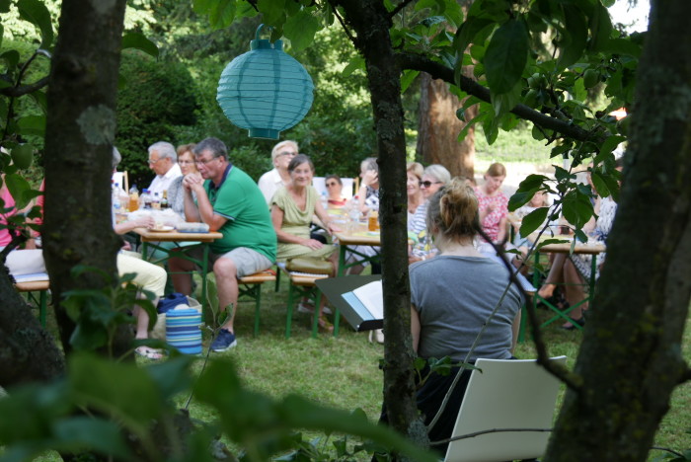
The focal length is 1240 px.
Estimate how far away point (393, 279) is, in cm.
379.5
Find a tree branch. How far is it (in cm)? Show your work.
Pixel: (485, 97)
Opposite edges: (396, 53), (601, 142)
Span in pixels = sqrt((601 - 396)^2 + (142 - 53)^2) = 223 px
Real span: about 71.8 cm
Depth = focal length * real span / span in pixels = 1240 * 71.8 / 223 = 399.2 cm
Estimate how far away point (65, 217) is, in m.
3.458
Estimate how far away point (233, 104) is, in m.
5.980
